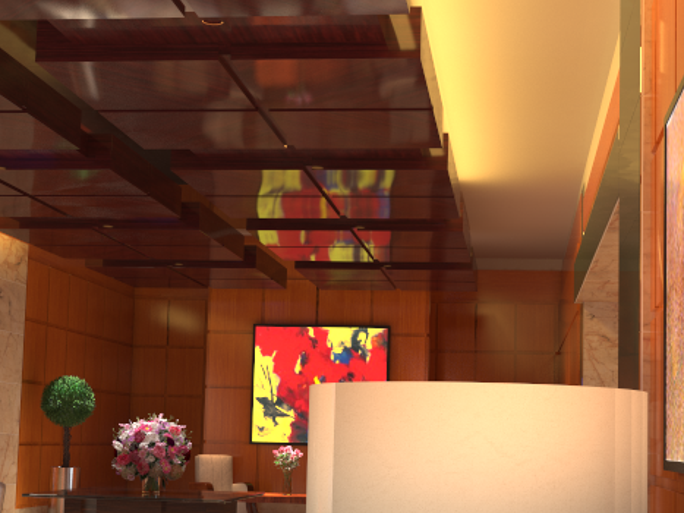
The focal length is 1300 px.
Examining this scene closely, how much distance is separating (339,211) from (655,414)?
620 cm

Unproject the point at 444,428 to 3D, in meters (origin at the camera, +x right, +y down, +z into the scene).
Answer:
(0.09, 0.15, 1.13)

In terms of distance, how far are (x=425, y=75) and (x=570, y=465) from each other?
6.44m

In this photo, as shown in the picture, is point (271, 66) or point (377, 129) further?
point (377, 129)

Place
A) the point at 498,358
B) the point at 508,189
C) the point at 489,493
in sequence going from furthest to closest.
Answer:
the point at 498,358 → the point at 508,189 → the point at 489,493

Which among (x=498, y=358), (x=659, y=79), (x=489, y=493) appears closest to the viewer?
(x=489, y=493)

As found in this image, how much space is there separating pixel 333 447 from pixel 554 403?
21 cm

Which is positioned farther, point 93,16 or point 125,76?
point 125,76

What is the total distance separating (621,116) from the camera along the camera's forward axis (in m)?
7.72

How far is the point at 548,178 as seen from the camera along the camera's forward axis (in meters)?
14.5

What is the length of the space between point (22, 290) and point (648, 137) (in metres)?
10.7

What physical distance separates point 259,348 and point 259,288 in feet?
3.96

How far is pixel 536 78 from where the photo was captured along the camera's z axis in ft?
34.7

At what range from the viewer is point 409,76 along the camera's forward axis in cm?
742

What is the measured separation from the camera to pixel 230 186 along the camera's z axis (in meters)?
10.8

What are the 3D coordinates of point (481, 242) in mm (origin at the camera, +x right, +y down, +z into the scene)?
(2060, -203, 19201)

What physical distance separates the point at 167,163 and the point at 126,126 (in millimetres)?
5402

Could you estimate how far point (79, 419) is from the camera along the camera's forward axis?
16537 millimetres

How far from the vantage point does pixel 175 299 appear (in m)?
21.3

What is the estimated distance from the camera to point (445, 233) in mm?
12887

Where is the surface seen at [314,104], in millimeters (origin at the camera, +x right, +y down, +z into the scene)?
(-172, -938, 8100)

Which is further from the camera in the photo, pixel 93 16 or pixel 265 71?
pixel 265 71

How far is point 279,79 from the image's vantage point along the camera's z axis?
298 inches
